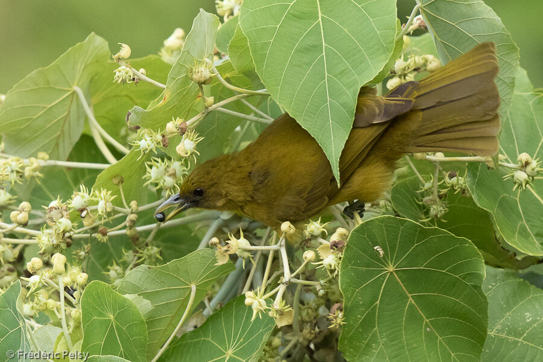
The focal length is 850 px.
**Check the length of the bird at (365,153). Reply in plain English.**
Estimated 18.3 cm.

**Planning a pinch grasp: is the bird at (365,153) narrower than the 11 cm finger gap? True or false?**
true

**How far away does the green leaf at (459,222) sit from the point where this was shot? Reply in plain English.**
41.2 cm.

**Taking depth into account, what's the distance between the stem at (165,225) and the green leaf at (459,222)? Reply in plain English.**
Close to 14.3 cm.

